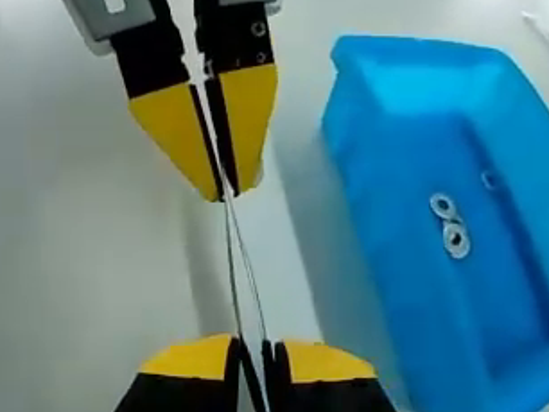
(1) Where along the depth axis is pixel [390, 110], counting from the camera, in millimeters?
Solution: 198 mm from the camera.
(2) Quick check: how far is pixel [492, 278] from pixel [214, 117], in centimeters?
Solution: Approximately 15.3 cm.
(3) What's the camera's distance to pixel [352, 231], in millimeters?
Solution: 170 mm.
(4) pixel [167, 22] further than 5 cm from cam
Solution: Yes
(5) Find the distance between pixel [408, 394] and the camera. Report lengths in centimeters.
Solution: Depth: 13.8 cm.
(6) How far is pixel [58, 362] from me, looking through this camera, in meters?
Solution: Roughly 0.120 m from the viewpoint.
